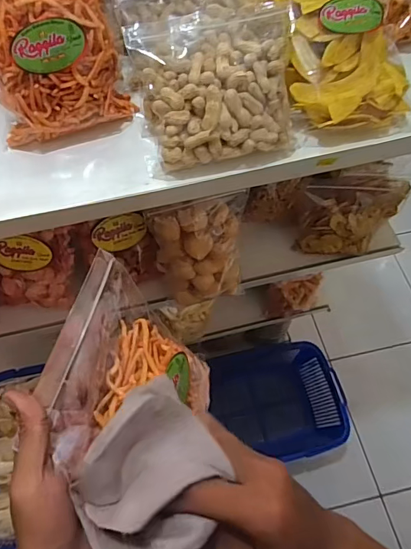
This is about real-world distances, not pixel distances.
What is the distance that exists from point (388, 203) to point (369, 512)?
3.904 feet

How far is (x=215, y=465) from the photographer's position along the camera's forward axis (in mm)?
301

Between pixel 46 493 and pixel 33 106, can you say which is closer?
pixel 46 493

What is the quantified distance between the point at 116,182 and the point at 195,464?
0.889 feet

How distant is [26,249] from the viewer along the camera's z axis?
0.654m

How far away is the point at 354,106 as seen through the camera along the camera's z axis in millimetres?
448

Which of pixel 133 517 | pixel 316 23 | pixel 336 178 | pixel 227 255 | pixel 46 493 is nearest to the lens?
pixel 133 517

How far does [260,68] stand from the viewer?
408 mm

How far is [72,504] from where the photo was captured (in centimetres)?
31.7

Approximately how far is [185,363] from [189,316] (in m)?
0.510

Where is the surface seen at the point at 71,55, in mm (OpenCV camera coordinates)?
(-126, -206, 381)

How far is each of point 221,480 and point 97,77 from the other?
370 mm

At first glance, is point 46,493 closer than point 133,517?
No

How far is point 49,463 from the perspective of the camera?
322 millimetres

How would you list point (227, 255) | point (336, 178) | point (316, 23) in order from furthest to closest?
1. point (336, 178)
2. point (227, 255)
3. point (316, 23)

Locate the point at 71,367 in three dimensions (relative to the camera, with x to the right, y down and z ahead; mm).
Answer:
(-107, 72, 352)

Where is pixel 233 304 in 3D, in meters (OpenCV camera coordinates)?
(0.068, 0.072, 1.168)

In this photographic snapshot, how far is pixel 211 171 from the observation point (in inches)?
17.70

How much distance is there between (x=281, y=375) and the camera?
1590mm

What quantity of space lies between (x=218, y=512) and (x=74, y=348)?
0.153 metres

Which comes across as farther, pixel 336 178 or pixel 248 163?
pixel 336 178

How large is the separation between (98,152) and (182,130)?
101 millimetres

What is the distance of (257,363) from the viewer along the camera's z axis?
159.1 cm
